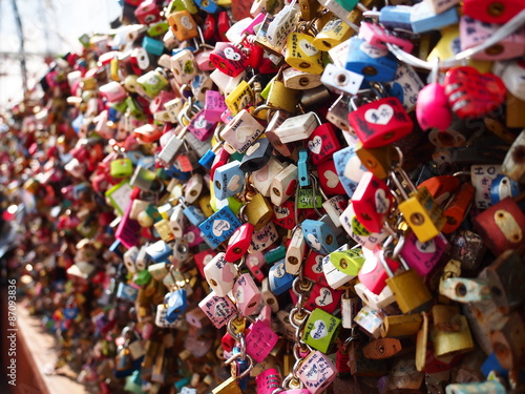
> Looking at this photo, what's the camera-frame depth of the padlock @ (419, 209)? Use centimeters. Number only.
54.0
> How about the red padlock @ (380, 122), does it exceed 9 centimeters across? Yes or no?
no
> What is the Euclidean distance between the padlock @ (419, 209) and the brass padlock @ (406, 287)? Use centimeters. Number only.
6.7
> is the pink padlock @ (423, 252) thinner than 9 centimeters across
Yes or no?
yes
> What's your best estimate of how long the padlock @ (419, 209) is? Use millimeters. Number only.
57
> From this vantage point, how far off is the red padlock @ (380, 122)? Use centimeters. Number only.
54.5
